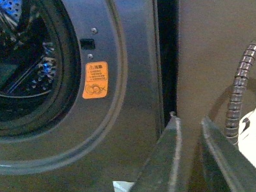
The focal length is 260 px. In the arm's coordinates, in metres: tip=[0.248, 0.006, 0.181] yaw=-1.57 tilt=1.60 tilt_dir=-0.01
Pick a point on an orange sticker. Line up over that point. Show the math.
Orange sticker: pixel (95, 79)
Spot straight below the gripper: (182, 122)
Gap right in the picture ≈ -0.103 m
Gap up in the picture ≈ 0.225 m
Picture right, in the arm's axes = (cos(yaw), sin(yaw)) = (cos(-1.57), sin(-1.57)) = (0.001, -1.000)
Picture up, in the arm's axes = (-sin(yaw), cos(yaw)) = (1.000, 0.001)
Move = gap right × picture right + gap up × picture up = -0.103 × (0.001, -1.000) + 0.225 × (1.000, 0.001) = (0.225, 0.103) m
Target = tip + move = (0.248, 0.006) + (0.225, 0.103) = (0.473, 0.109) m
Distance to move = √(0.225² + 0.103²) = 0.247 m
Already lined up (within 0.02 m)? 0.247 ≥ 0.02, so no
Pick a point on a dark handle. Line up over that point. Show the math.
Dark handle: pixel (247, 58)
Spot straight below the gripper: (182, 122)
Gap right in the picture ≈ 0.063 m
Gap up in the picture ≈ 0.115 m
Picture right, in the arm's axes = (cos(yaw), sin(yaw)) = (cos(-1.57), sin(-1.57)) = (0.001, -1.000)
Picture up, in the arm's axes = (-sin(yaw), cos(yaw)) = (1.000, 0.001)
Move = gap right × picture right + gap up × picture up = 0.063 × (0.001, -1.000) + 0.115 × (1.000, 0.001) = (0.115, -0.063) m
Target = tip + move = (0.248, 0.006) + (0.115, -0.063) = (0.363, -0.057) m
Distance to move = √(0.115² + (-0.063)²) = 0.131 m
Already lined up (within 0.02 m)? 0.131 ≥ 0.02, so no
